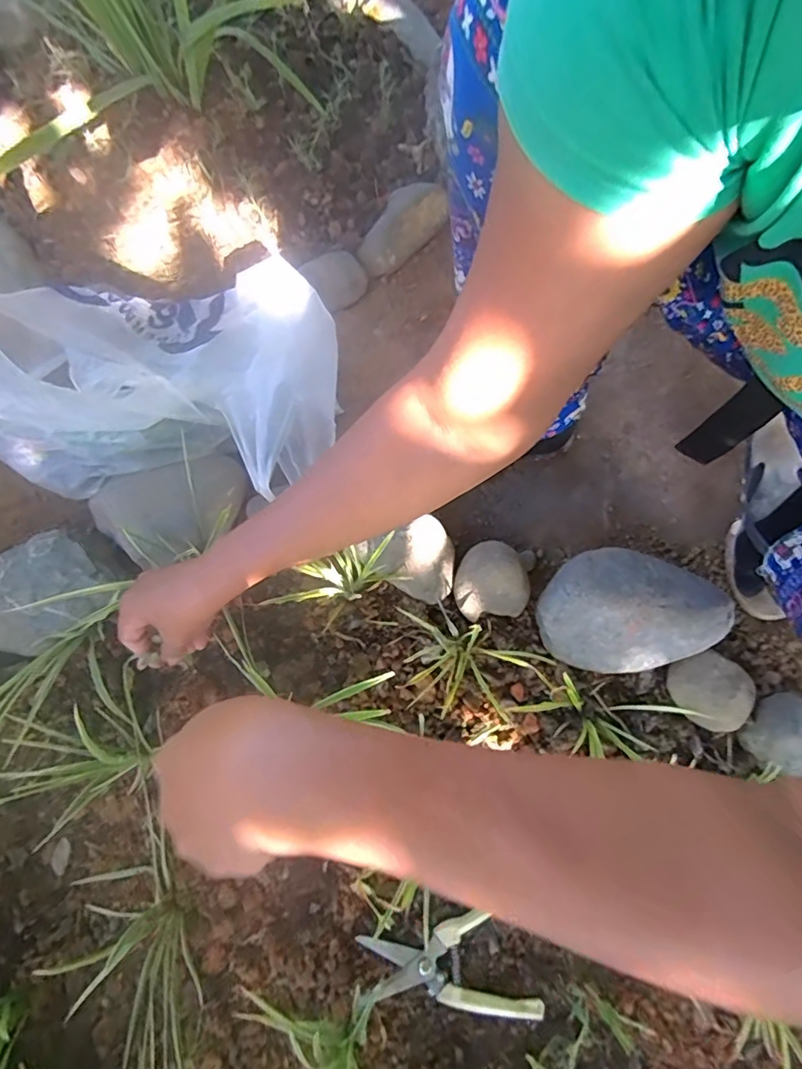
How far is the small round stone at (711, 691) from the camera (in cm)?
55.9
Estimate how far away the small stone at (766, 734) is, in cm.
53.9
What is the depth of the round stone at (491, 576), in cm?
56.5
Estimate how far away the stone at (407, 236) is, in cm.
68.1
